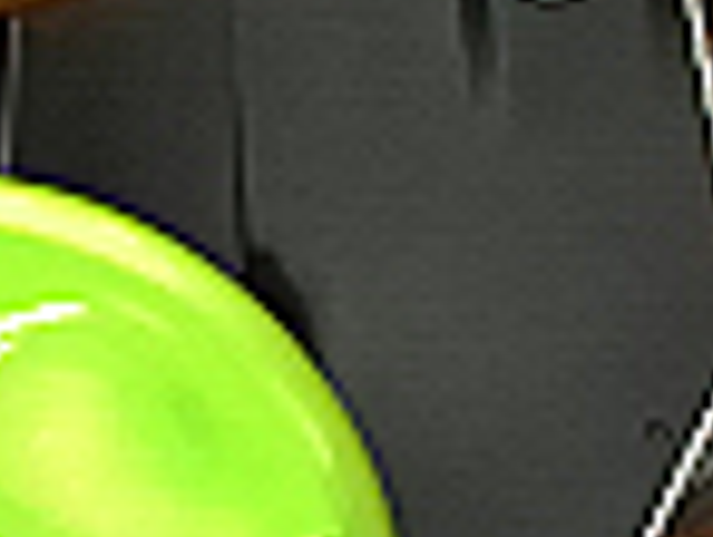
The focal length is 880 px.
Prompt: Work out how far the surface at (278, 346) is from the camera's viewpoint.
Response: Roughly 14.7 cm

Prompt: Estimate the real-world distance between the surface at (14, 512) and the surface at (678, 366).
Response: Roughly 31.5 cm

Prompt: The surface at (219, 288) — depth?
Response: Roughly 14.4 cm

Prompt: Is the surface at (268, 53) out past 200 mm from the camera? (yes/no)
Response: Yes

